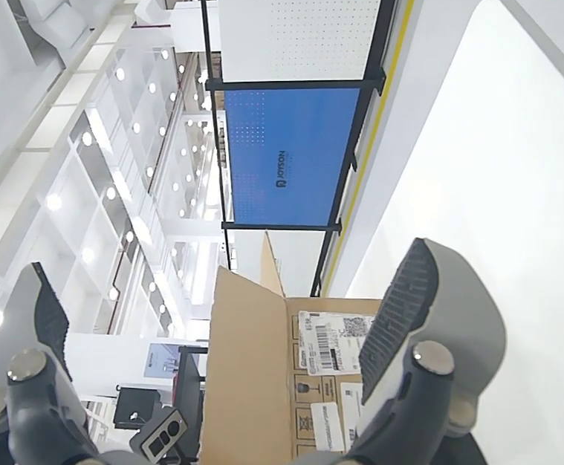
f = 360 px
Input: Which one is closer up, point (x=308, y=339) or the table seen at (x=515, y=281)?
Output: Going with the table seen at (x=515, y=281).
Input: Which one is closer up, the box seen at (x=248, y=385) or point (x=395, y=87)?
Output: Going with the box seen at (x=248, y=385).
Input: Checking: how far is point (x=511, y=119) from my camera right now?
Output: Maybe 28.1 cm.
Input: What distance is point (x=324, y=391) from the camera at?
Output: That's 41.2 cm.
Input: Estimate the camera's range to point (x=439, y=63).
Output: Roughly 174.3 cm from the viewpoint.
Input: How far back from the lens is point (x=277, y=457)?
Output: Roughly 35.4 cm from the viewpoint.
